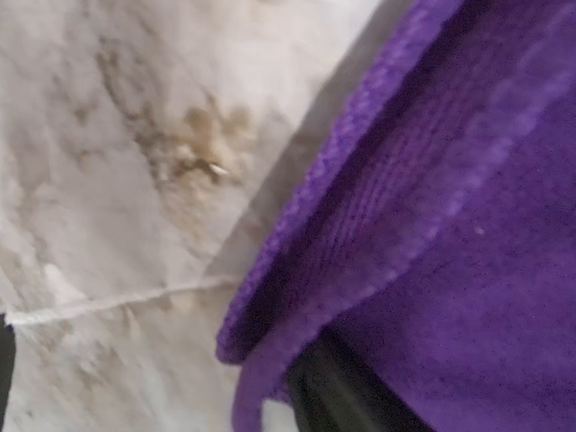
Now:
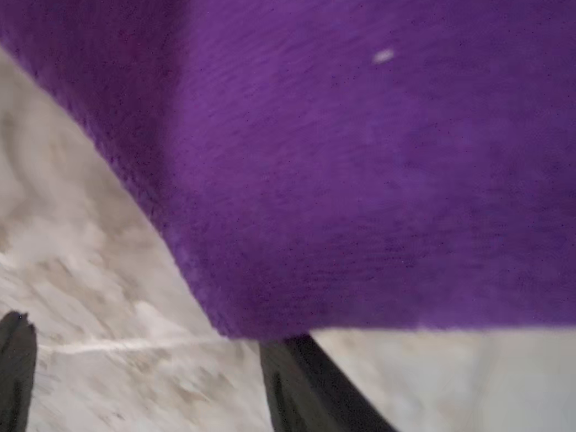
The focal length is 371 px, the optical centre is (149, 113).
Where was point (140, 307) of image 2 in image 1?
[48, 270]
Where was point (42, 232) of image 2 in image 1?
out of view
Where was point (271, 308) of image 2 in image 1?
on the gripper
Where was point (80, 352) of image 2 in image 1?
out of view
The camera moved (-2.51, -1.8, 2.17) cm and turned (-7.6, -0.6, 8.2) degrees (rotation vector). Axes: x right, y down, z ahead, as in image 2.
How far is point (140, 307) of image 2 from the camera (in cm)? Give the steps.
Same point in image 1: (48, 270)
Lens distortion: small, but non-square pixels can throw off triangulation
Estimated depth ≈ 11.7 cm
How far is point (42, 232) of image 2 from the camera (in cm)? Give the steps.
Same point in image 1: out of view, so can't triangulate
Estimated depth ≈ 11.5 cm
